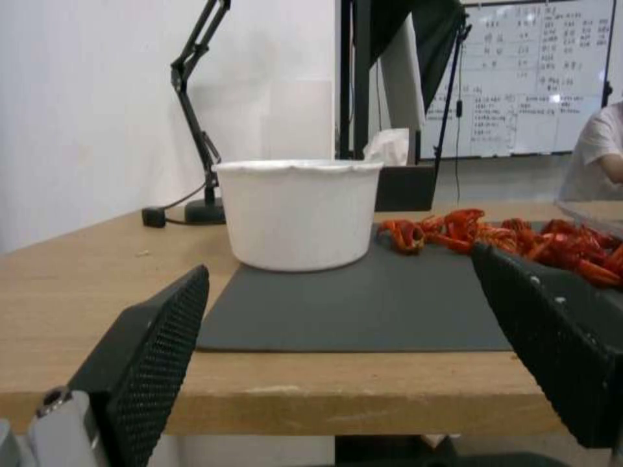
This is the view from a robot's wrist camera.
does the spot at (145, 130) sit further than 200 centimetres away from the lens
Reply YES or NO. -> NO
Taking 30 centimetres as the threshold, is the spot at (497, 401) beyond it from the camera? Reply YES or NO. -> NO
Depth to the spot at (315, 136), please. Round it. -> Looks like 75 centimetres.
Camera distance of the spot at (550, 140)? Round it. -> 246 centimetres or so.
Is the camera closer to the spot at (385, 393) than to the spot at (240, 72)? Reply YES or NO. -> YES
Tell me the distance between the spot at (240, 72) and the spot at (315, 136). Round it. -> It's about 22 centimetres.
